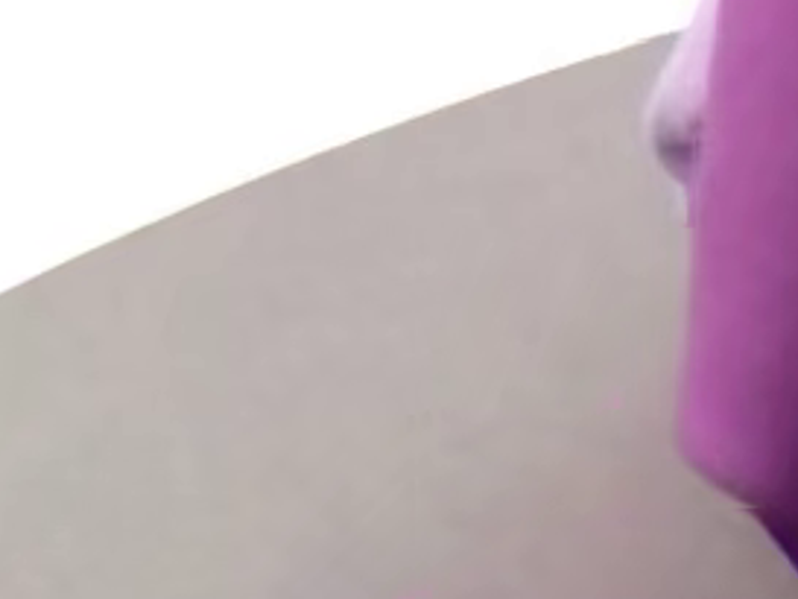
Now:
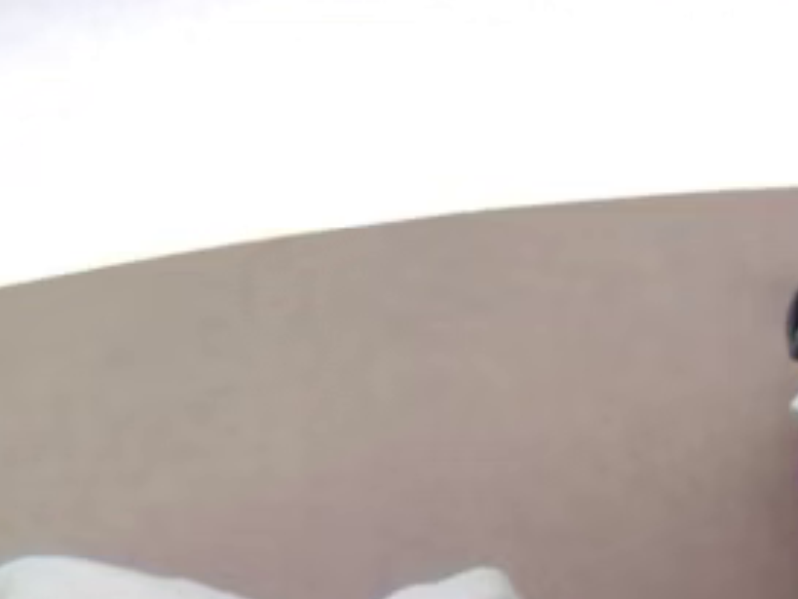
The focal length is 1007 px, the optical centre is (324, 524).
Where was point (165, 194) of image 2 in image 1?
[38, 200]
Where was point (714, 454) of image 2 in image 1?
[665, 382]
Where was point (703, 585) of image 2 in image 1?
[670, 547]
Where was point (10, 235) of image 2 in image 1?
out of view
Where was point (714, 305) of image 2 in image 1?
[641, 194]
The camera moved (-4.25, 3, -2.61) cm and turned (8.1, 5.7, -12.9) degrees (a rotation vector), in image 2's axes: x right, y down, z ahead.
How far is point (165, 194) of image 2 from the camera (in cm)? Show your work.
Same point in image 1: (38, 200)
Lens distortion: too large to triangulate
Estimated depth ≈ 31.2 cm
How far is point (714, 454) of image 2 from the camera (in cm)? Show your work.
Same point in image 1: (665, 382)
Lens distortion: too large to triangulate
Estimated depth ≈ 22.9 cm
